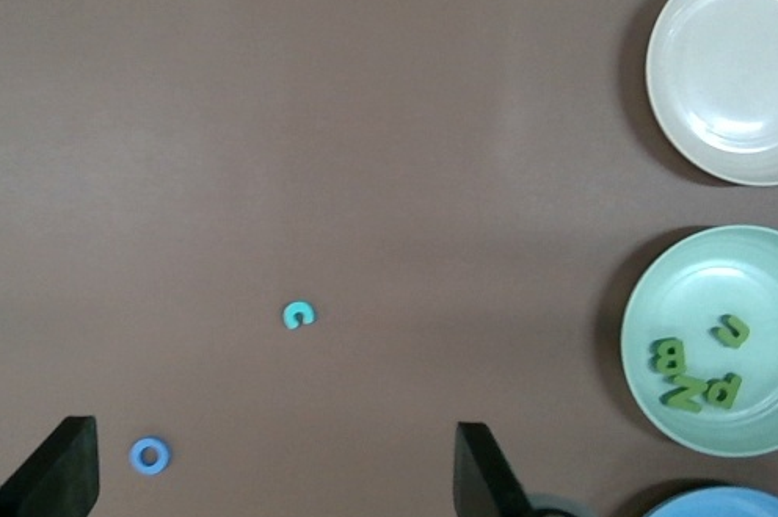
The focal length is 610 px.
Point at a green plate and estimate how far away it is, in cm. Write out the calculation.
Pixel: (747, 273)
Edges: (716, 227), (716, 453)
Size in the image = 453 - 227 = 226 px
Physical size ≈ 19.4 cm
Distance from the camera = focal length · physical size / size in the image = 610 · 19.4 / 226 = 52.4 cm
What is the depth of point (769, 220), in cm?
53.4
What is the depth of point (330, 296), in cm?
53.7
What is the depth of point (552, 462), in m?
0.540
